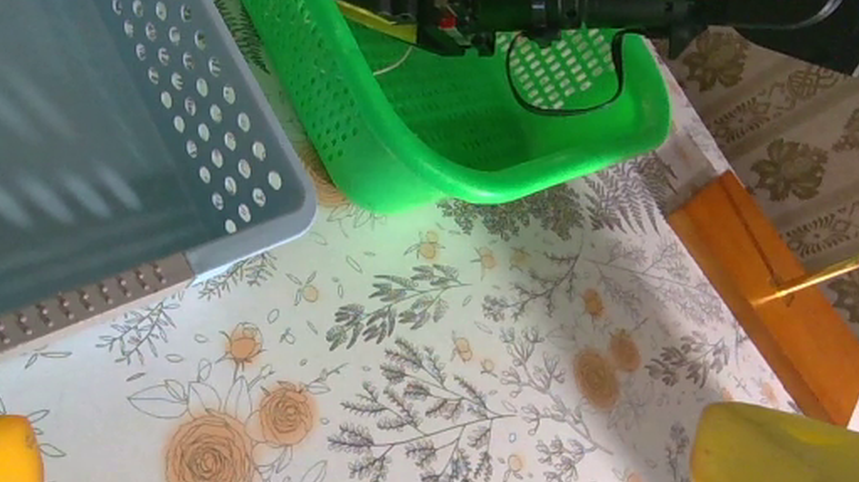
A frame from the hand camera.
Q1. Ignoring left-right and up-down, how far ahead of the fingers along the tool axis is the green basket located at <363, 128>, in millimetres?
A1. 240mm

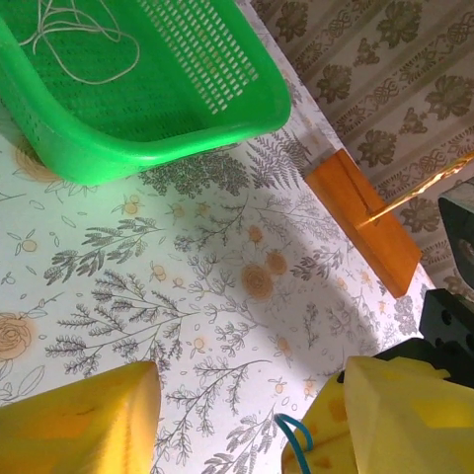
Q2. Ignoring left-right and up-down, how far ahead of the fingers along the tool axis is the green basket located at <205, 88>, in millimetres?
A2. 393mm

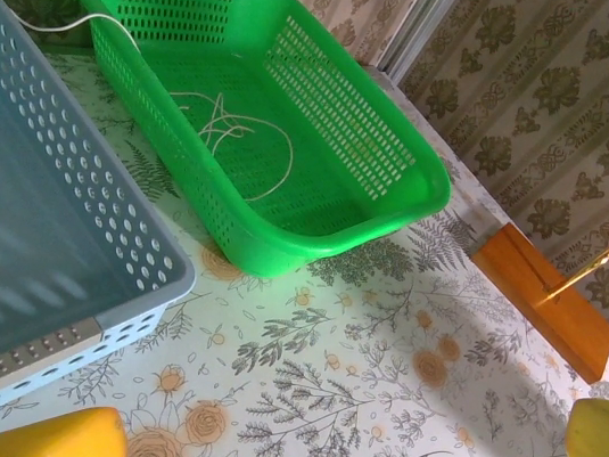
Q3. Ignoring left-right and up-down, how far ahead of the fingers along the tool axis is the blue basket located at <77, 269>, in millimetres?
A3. 212mm

